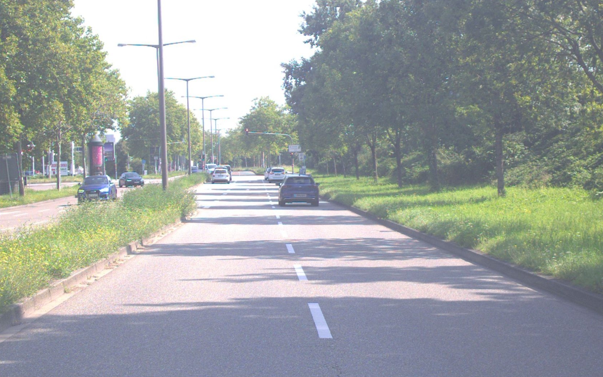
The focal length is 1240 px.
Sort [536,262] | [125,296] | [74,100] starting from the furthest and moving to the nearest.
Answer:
[74,100] → [536,262] → [125,296]

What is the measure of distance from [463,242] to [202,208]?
68.2ft

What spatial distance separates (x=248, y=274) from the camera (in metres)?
18.4

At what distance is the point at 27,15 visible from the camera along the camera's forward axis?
2430 inches

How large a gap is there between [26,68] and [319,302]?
5250 cm

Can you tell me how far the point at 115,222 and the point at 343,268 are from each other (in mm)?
6502

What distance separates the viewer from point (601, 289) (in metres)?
14.1

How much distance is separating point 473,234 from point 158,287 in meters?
8.45

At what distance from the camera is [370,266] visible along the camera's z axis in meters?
19.9

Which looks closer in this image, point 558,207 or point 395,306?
point 395,306

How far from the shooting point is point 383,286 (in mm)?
16415

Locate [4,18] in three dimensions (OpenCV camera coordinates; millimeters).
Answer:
(-15205, -8613, 62951)

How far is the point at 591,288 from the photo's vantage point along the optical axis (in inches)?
571

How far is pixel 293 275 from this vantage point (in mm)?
18032

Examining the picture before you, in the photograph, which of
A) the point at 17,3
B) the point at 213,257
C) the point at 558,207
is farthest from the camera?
the point at 17,3

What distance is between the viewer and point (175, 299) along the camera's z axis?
1471 centimetres

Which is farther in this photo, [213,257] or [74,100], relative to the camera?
[74,100]

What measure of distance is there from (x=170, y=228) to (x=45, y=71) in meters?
38.4

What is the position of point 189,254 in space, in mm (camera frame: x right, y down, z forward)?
(-2046, 1201, 22601)

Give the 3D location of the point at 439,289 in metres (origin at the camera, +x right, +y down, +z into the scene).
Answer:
(1.78, 1.30, 15.97)

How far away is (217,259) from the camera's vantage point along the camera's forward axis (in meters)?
21.4

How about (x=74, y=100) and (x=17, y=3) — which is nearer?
(x=17, y=3)

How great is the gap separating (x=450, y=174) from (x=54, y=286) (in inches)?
2160
